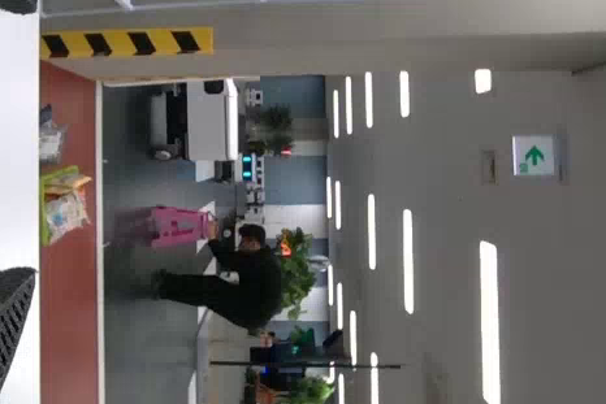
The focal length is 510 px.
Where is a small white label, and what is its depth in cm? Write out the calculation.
Pixel: (535, 151)
Opposite edges: (513, 155), (555, 155)
Span in the image = 555 - 513 = 42 px
Actual span: about 23.6 cm
Distance from the camera = focal length * actual span / span in the image = 510 * 23.6 / 42 = 286.6 cm
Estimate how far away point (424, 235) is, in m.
5.65
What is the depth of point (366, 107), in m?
8.49
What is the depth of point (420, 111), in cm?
567.6
